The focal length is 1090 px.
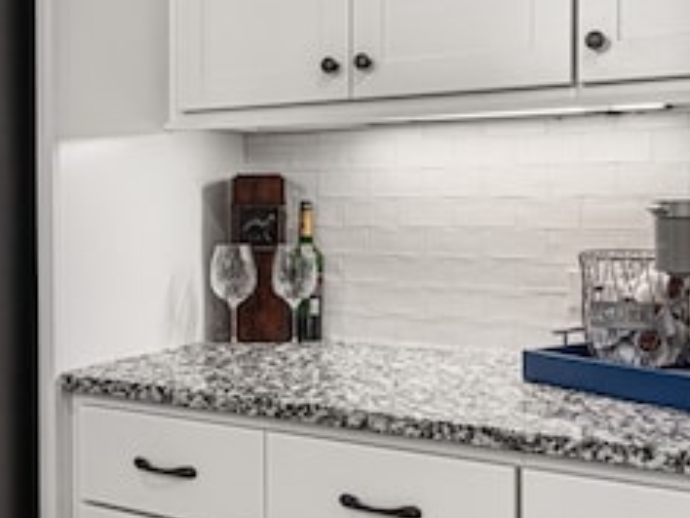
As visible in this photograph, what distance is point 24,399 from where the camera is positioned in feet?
6.66

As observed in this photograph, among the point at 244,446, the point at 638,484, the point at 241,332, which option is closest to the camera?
the point at 638,484

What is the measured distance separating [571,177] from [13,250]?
3.58 ft

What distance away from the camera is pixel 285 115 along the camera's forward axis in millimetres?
2134

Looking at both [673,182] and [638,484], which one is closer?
[638,484]

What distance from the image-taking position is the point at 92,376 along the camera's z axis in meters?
1.98

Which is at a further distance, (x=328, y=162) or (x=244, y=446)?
(x=328, y=162)

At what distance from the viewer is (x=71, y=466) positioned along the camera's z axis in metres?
2.02

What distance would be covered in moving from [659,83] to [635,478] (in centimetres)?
64

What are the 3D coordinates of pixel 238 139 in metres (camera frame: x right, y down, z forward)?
(-0.25, -0.28, 2.51)

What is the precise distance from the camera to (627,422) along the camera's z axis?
5.32ft

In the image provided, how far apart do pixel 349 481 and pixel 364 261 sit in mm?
792

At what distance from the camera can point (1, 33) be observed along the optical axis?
193cm

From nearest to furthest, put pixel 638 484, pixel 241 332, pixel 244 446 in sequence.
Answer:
pixel 638 484 < pixel 244 446 < pixel 241 332

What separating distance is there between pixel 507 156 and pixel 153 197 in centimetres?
73

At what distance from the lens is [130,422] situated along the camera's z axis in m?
1.95

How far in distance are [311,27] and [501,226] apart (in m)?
0.57

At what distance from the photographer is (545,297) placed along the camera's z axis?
2229 millimetres

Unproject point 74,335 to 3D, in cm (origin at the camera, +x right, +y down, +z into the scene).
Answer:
(-51, 14, 201)

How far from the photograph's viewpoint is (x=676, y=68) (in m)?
1.77

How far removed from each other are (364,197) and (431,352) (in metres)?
0.38

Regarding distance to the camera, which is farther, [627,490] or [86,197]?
[86,197]

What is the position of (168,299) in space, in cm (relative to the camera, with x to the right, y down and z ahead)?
(-38, 9, 229)
